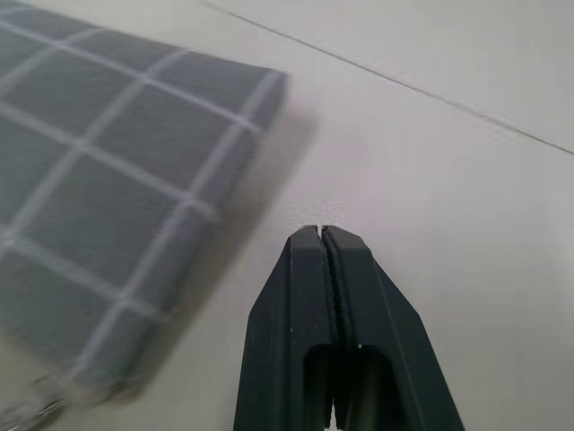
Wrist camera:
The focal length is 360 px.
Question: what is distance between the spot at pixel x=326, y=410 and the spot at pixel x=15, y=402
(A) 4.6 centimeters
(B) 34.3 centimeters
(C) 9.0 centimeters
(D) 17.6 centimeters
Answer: C

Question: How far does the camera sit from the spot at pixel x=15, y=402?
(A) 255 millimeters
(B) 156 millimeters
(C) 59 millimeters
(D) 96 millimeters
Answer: D

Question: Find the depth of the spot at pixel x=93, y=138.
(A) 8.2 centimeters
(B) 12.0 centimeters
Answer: B

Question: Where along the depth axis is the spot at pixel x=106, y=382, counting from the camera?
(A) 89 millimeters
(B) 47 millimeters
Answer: A

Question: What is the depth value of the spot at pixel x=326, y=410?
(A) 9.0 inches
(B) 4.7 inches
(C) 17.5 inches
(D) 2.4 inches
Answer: D

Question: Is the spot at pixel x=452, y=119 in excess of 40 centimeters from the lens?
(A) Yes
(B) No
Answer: B

